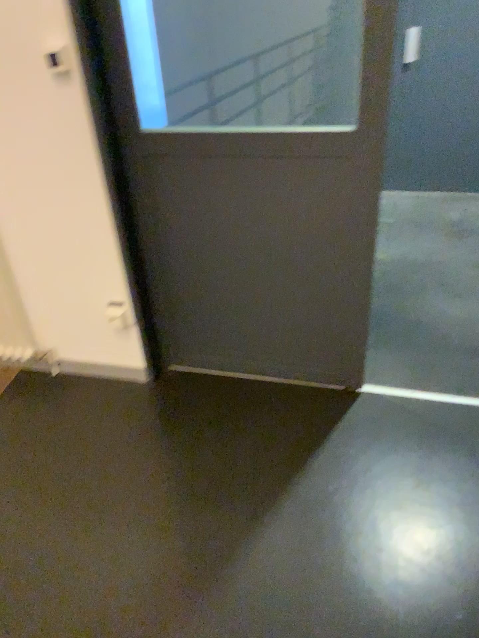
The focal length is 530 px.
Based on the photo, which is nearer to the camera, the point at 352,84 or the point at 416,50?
the point at 352,84

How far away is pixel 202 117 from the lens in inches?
69.8

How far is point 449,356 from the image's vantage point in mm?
2314

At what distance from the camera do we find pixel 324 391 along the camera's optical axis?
2186 mm

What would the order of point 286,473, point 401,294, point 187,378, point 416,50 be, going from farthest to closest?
point 416,50, point 401,294, point 187,378, point 286,473

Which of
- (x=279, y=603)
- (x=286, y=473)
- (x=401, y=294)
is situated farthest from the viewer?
(x=401, y=294)

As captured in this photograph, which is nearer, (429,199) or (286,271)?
(286,271)

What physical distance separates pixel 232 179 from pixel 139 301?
25.2 inches

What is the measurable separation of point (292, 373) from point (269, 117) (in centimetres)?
105

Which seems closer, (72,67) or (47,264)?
(72,67)

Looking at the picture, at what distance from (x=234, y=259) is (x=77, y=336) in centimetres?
83

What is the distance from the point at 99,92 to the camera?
5.54 ft

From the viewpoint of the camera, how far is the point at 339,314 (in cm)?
203

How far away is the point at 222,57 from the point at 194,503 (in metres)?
1.44

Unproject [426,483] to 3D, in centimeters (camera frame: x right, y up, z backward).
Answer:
(63, -57, -176)

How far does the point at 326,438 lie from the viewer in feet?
6.45

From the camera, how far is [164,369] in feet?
7.75

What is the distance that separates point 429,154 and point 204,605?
3449 mm

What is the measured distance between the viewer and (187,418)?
2100 mm

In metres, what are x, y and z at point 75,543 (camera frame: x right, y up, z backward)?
(-0.52, -0.73, -1.67)

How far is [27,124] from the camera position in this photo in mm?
1838

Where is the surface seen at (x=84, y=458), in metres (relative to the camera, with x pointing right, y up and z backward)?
(-0.57, -0.54, -1.96)

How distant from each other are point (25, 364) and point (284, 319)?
1.24 metres
